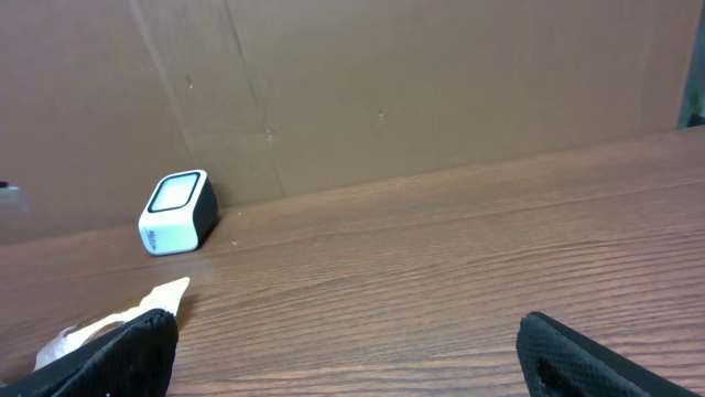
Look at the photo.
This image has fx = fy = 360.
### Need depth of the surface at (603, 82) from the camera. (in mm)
Around 548 mm.

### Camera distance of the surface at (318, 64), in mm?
Around 556 mm.

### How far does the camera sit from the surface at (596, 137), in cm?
It's roughly 58.6 cm from the lens.

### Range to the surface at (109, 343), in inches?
The surface at (109, 343) sits about 2.8 in away.

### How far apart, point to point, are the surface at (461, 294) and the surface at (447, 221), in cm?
About 14.1 cm.

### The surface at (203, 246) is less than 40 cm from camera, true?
no

